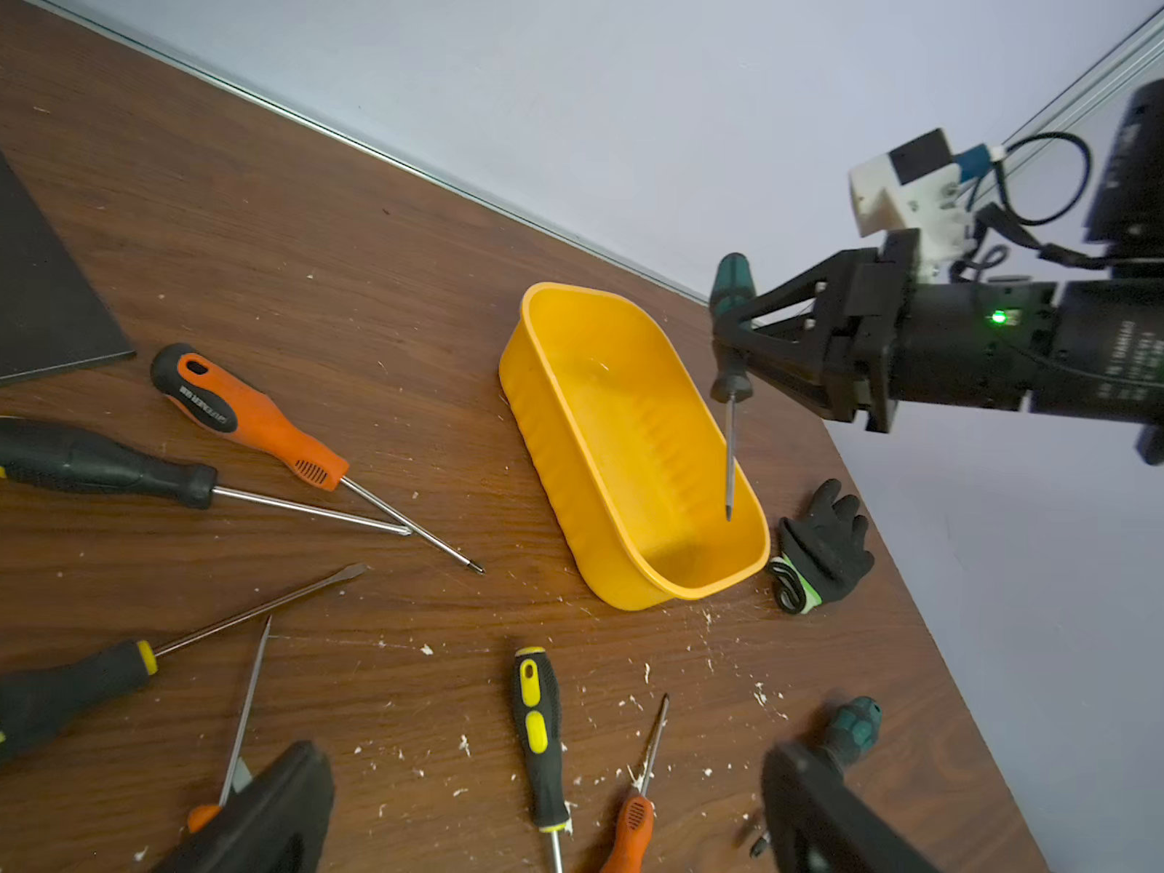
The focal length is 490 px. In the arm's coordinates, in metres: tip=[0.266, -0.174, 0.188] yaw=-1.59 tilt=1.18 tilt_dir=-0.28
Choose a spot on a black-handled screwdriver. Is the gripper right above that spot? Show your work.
Black-handled screwdriver: pixel (52, 456)
Where the gripper would land: (330, 813)
Offset right in the picture ≈ -0.143 m
Offset up in the picture ≈ 0.110 m
Picture right, in the arm's axes = (cos(yaw), sin(yaw)) = (cos(-1.59), sin(-1.59)) = (-0.019, -1.000)
Picture up, in the arm's axes = (-sin(yaw), cos(yaw)) = (1.000, -0.019)
Move = offset right · picture right + offset up · picture up = -0.143 · (-0.019, -1.000) + 0.110 · (1.000, -0.019) = (0.113, 0.141) m
New position = tip + move = (0.266, -0.174) + (0.113, 0.141) = (0.379, -0.033) m
Distance to move = √(0.113² + 0.141²) = 0.181 m
Lined up (within 0.02 m)? 0.181 ≥ 0.02, so no
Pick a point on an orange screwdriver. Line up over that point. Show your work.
Orange screwdriver: pixel (212, 395)
Where the gripper would land: (330, 813)
Offset right in the picture ≈ -0.102 m
Offset up in the picture ≈ 0.158 m
Picture right, in the arm's axes = (cos(yaw), sin(yaw)) = (cos(-1.59), sin(-1.59)) = (-0.019, -1.000)
Picture up, in the arm's axes = (-sin(yaw), cos(yaw)) = (1.000, -0.019)
Move = offset right · picture right + offset up · picture up = -0.102 · (-0.019, -1.000) + 0.158 · (1.000, -0.019) = (0.160, 0.099) m
New position = tip + move = (0.266, -0.174) + (0.160, 0.099) = (0.426, -0.075) m
Distance to move = √(0.160² + 0.099²) = 0.188 m
Lined up before moving (within 0.02 m)? 0.188 ≥ 0.02, so no
